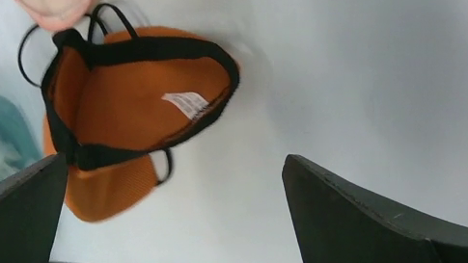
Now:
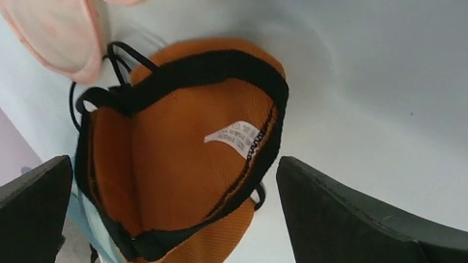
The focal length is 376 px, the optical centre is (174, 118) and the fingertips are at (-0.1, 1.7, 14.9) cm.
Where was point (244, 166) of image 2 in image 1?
[187, 123]
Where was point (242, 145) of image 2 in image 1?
[190, 110]
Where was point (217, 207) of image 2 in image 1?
[155, 146]
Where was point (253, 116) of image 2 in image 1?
[207, 91]
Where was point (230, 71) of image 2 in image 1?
[208, 52]
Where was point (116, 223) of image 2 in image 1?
[68, 129]
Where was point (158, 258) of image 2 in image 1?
[90, 170]
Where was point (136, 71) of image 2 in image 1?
[114, 34]
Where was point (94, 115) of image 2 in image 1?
[66, 50]
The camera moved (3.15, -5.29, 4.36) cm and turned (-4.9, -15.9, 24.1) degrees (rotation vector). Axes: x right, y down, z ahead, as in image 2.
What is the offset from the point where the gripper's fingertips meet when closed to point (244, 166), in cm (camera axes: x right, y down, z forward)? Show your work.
In image 1: (187, 123)
Lens distortion: small
Without the rotation = (187, 123) rotated by (4.9, 15.9, -24.1) degrees = (286, 62)
Parallax in y = 62 - 166 = -104 px
Pixels from centre = 62 - 118 = -56 px
Depth = (focal length × move down - pixels from centre × move ahead) / parallax = (376 × (-5.29) - (-56) × 4.36) / (-104) = (-1989.04 - (-244.16)) / (-104) = -1744.88 / (-104) = 16.8 cm
Right of the camera = (x - centre x) × depth / focal length = (244 - 174) × 16.8 / 376 = 3.1 cm
Down from the camera = (y - centre y) × depth / focal length = (166 - 118) × 16.8 / 376 = 2.1 cm
Offset = (right, down, depth) - fingertips = (3.1, 2.1, 16.8) - (-0.1, 1.7, 14.9) = (3.2, 0.4, 1.9) cm
Is that point where the fingertips would close? maybe
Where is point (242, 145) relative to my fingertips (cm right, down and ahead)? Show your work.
In image 1: (190, 110)
Lens distortion: small
Without the rotation = (190, 110) rotated by (4.9, 15.9, -24.1) degrees = (284, 48)
Parallax in y = 48 - 145 = -97 px
Pixels from centre = 48 - 118 = -70 px
Depth = (focal length × move down - pixels from centre × move ahead) / parallax = (376 × (-5.29) - (-70) × 4.36) / (-97) = (-1989.04 - (-305.2)) / (-97) = -1683.84 / (-97) = 17.4 cm
Right of the camera = (x - centre x) × depth / focal length = (242 - 174) × 17.4 / 376 = 3.1 cm
Down from the camera = (y - centre y) × depth / focal length = (145 - 118) × 17.4 / 376 = 1.2 cm
Offset = (right, down, depth) - fingertips = (3.1, 1.2, 17.4) - (-0.1, 1.7, 14.9) = (3.2, -0.5, 2.5) cm
Is that point where the fingertips would close? no
